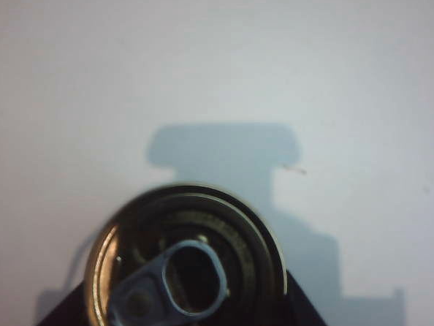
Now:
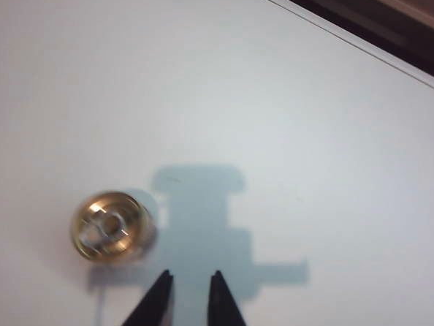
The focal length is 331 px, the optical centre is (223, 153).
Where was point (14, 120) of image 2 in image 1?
[20, 23]
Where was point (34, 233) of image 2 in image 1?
[37, 224]
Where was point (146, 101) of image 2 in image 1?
[246, 6]
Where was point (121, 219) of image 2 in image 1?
[211, 256]
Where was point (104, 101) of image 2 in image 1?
[172, 1]
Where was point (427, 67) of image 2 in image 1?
out of view
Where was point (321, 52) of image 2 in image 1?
out of view
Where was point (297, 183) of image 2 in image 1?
out of view
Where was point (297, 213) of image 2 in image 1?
out of view
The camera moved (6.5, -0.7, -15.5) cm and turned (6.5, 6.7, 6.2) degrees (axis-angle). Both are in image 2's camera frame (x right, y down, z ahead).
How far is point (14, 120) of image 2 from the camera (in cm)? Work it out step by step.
Match in image 1: (20, 23)
Lens distortion: small
Without the rotation = (20, 23) rotated by (-6.5, -6.7, -6.2) degrees = (-41, 81)
Parallax in x = -41 - 14 = -55 px
Pixels from centre = -41 - 223 = -264 px
Depth = (focal length * move right - pixels from centre * move ahead) / parallax = (331 * 6.5 - (-264) * (-15.5)) / (-55) = (2151.5 - 4092) / (-55) = -1940.5 / (-55) = 35.3 cm
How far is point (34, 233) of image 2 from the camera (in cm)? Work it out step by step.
Match in image 1: (37, 224)
Lens distortion: small
Without the rotation = (37, 224) rotated by (-6.5, -6.7, -6.2) degrees = (-14, 296)
Parallax in y = 296 - 233 = 63 px
Pixels from centre = 296 - 153 = 143 px
Depth = (focal length * move down - pixels from centre * move ahead) / parallax = (331 * (-0.7) - 143 * (-15.5)) / 63 = (-231.7 - (-2216.5)) / 63 = 1984.8 / 63 = 31.5 cm
